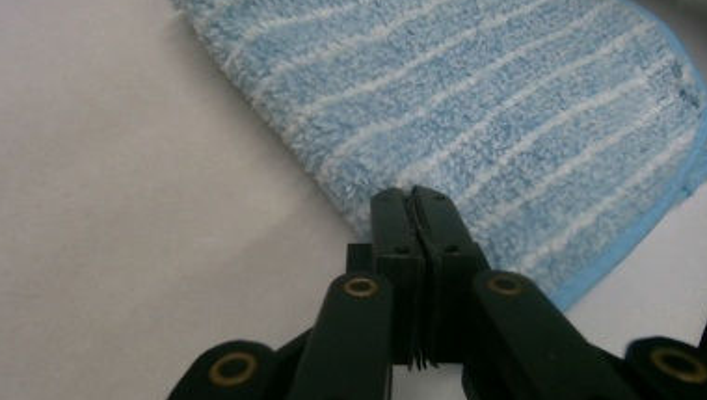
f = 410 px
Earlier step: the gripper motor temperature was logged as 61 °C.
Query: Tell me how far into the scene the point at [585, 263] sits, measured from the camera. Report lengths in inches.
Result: 4 inches
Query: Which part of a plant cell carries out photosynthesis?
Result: The chloroplast
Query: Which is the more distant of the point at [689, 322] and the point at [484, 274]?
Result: the point at [689, 322]
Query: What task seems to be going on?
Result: The gripper seems to be handling or reaching for a striped blue cloth.
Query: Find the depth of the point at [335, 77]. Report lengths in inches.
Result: 4 inches
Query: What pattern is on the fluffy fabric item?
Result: White stripes on blue
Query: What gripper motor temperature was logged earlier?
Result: 61 °C
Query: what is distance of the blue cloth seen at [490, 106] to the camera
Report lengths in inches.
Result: 5 inches
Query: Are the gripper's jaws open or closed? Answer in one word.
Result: Closed
